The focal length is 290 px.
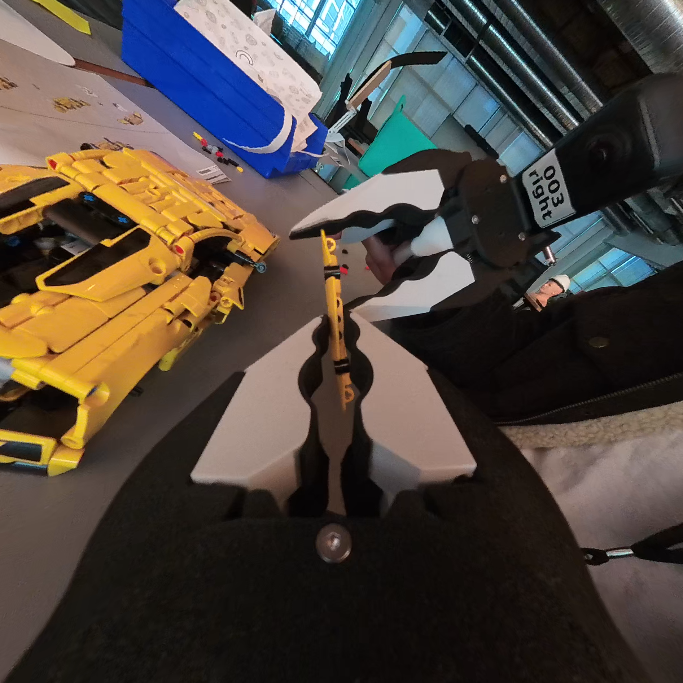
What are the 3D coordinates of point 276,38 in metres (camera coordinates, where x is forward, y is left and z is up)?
(4.846, 1.086, 5.065)

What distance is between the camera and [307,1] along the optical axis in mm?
4856

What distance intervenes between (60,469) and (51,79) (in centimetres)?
39.4

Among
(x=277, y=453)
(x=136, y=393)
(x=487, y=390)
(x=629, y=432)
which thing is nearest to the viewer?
(x=277, y=453)

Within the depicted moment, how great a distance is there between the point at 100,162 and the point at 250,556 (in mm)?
208

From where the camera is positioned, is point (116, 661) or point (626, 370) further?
point (626, 370)

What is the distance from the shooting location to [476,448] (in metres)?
0.070

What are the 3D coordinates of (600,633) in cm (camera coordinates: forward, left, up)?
(4.3, -3.9, -4.4)

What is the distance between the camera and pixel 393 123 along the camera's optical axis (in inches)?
47.93

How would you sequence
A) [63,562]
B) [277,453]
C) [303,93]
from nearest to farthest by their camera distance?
[277,453], [63,562], [303,93]

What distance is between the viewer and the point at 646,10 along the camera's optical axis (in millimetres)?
2230

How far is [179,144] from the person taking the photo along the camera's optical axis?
37.7 centimetres

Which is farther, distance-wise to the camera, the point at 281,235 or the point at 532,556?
the point at 281,235

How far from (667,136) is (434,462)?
16.7cm

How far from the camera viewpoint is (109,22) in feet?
8.069

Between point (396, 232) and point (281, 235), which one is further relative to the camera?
point (281, 235)

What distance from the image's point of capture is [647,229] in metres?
4.716

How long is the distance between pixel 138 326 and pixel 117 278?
2.2cm

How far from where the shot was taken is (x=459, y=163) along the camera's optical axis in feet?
0.611

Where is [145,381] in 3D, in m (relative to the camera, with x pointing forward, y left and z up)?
(0.164, 0.111, -0.023)

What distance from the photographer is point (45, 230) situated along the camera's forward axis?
0.444ft

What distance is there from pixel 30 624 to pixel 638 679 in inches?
6.21

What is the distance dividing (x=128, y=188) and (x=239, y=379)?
140 millimetres
